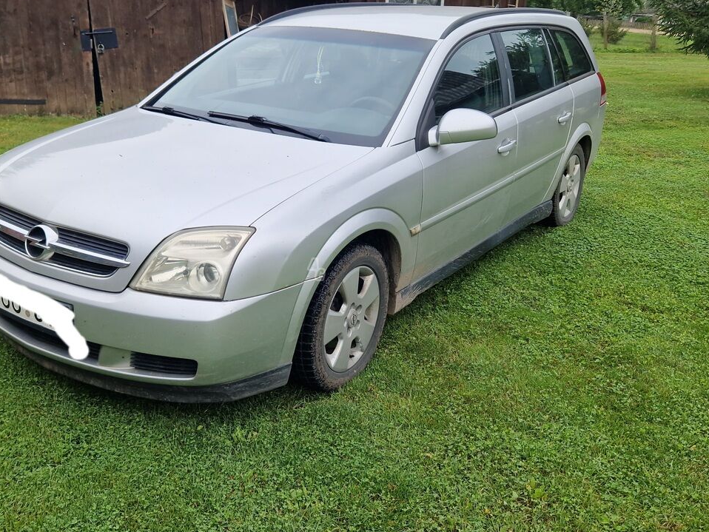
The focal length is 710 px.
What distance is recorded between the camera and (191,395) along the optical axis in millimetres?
2882

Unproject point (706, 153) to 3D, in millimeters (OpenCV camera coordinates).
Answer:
(4443, -1423, 9305)

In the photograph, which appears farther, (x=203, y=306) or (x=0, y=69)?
(x=0, y=69)

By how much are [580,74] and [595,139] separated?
633 millimetres

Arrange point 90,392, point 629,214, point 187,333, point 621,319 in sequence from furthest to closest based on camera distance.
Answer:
point 629,214 → point 621,319 → point 90,392 → point 187,333

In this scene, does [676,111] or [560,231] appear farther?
[676,111]

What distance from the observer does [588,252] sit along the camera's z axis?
5.42 m

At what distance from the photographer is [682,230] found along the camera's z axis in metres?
6.09

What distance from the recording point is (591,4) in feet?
114

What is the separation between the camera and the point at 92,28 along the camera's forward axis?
10417 mm

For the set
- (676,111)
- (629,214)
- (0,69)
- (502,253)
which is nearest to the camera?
(502,253)

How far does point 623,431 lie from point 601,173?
5241mm

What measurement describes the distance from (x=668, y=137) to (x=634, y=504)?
869 centimetres

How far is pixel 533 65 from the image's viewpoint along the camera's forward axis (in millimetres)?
4946

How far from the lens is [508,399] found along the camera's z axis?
11.2 feet

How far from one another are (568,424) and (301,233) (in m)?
1.50

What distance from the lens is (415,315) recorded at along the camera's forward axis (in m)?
4.22

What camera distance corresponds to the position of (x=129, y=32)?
34.7 feet

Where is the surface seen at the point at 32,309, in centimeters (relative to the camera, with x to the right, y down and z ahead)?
(-133, 18, 288)

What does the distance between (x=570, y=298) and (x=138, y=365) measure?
2874 mm

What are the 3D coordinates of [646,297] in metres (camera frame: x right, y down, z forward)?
(1.87, 0.21, 4.70)

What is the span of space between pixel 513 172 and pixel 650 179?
12.5ft
